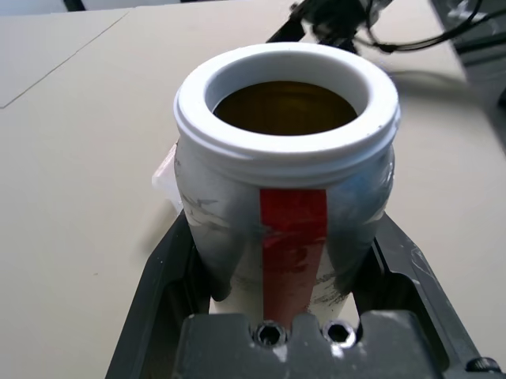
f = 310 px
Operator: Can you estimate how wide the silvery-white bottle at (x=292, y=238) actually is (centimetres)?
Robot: It's about 4.9 cm across.
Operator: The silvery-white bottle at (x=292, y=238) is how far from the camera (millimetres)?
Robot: Depth: 64 mm.
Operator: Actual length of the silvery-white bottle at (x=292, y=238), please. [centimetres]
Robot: Roughly 7.7 cm.
